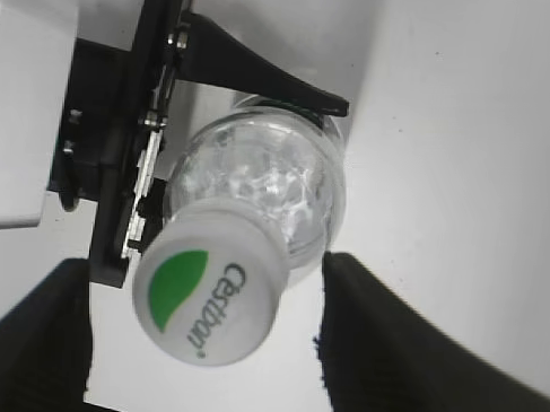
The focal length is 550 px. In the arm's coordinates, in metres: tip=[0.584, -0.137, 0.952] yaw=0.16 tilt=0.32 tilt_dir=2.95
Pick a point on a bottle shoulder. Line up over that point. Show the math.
Bottle shoulder: pixel (284, 177)
Spot straight below the gripper: (206, 300)
Error right in the picture ≈ 0.011 m
Error up in the picture ≈ 0.016 m
Picture right, in the arm's axes = (cos(yaw), sin(yaw)) = (cos(0.16), sin(0.16)) = (0.987, 0.159)
Picture up, in the arm's axes = (-sin(yaw), cos(yaw)) = (-0.159, 0.987)
Move = error right × picture right + error up × picture up = 0.011 × (0.987, 0.159) + 0.016 × (-0.159, 0.987) = (0.008, 0.018) m
New position = tip + move = (0.584, -0.137) + (0.008, 0.018) = (0.592, -0.119) m
Length of the move = √(0.008² + 0.018²) = 0.01970 m
Already lined up (within 0.02 m)? 0.01970 < 0.02, so yes
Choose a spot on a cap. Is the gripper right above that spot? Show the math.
Cap: pixel (209, 298)
Spot straight below the gripper: (206, 300)
Error right in the picture ≈ 0.004 m
Error up in the picture ≈ 0.008 m
Picture right, in the arm's axes = (cos(yaw), sin(yaw)) = (cos(0.16), sin(0.16)) = (0.987, 0.159)
Picture up, in the arm's axes = (-sin(yaw), cos(yaw)) = (-0.159, 0.987)
Move = error right × picture right + error up × picture up = 0.004 × (0.987, 0.159) + 0.008 × (-0.159, 0.987) = (0.003, 0.009) m
New position = tip + move = (0.584, -0.137) + (0.003, 0.009) = (0.587, -0.128) m
Length of the move = √(0.003² + 0.009²) = 0.009 m
Lined up (within 0.02 m)? 0.009 < 0.02, so yes
